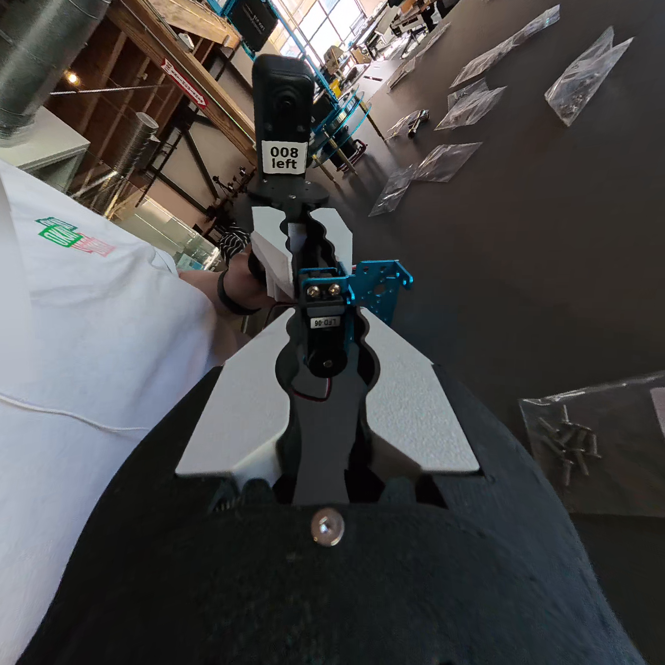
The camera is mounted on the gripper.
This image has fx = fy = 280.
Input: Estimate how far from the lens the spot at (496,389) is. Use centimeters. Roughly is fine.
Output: About 13 centimeters.
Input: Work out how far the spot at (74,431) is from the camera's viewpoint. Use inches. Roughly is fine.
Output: The spot at (74,431) sits about 6 inches away.
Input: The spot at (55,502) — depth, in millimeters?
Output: That's 135 millimeters.
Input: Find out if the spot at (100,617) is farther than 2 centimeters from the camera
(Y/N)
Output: Y.
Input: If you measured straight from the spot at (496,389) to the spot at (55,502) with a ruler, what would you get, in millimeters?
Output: Estimated: 217 millimeters.
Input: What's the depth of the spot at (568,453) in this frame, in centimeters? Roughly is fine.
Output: About 10 centimeters from the camera.
